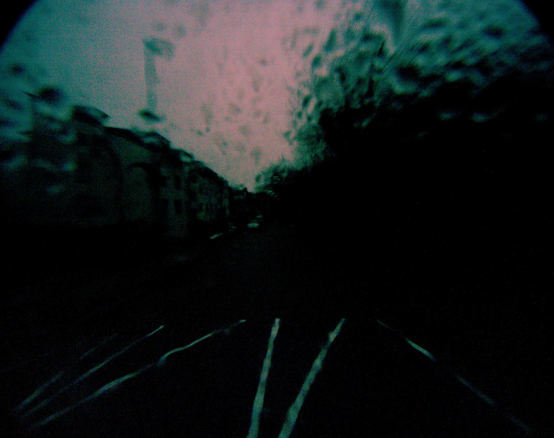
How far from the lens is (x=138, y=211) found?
57.1 feet

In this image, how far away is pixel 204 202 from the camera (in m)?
30.3

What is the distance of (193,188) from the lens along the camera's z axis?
26120 mm

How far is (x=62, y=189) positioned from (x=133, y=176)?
197 inches

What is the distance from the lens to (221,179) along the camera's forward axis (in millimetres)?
41497

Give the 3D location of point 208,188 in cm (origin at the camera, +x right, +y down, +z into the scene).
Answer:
(-1157, -547, 3237)

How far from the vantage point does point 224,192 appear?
4355cm

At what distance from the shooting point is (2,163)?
1529 centimetres

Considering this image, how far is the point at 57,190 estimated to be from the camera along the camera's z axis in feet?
51.1

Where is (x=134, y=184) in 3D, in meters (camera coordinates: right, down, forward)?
(-12.76, -3.25, 17.25)

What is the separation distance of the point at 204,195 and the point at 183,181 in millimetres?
7422

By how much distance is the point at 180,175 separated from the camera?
72.7ft

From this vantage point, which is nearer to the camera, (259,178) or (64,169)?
(64,169)

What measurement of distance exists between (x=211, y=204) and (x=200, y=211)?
19.0 ft

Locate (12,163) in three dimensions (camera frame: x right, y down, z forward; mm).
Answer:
(-20945, -4549, 15327)

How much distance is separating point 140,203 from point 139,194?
33.6 inches

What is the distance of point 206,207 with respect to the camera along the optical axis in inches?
1230

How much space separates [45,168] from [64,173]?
58.5 inches

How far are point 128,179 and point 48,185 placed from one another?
542 centimetres

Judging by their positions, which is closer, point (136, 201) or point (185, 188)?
point (136, 201)
